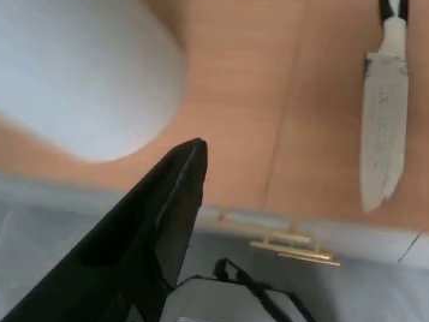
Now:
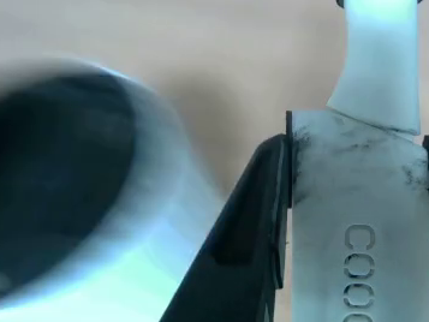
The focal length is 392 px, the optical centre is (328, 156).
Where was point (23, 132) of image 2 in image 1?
out of view
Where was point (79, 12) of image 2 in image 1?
out of view
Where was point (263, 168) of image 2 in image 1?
on the gripper
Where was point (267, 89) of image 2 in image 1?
out of view
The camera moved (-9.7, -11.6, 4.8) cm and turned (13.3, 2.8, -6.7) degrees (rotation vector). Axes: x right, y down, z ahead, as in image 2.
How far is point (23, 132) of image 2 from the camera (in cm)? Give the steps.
Same point in image 1: out of view, so can't triangulate
Depth by eye ~ 23.7 cm
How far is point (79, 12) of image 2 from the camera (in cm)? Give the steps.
Same point in image 1: out of view, so can't triangulate
Depth by eye ~ 59.1 cm
